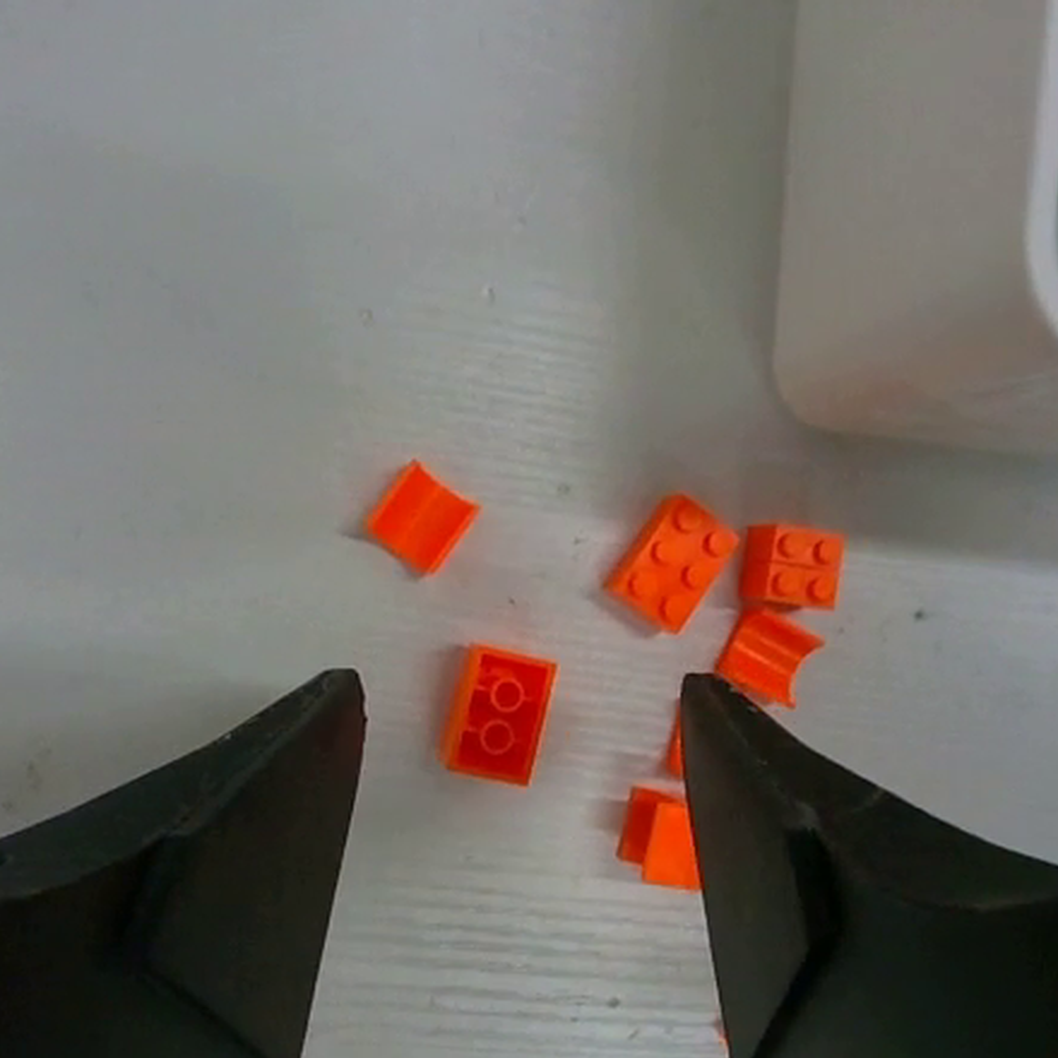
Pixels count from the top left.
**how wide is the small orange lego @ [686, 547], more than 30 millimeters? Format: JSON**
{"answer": false}

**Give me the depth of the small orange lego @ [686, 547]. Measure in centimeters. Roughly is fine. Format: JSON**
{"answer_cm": 19}

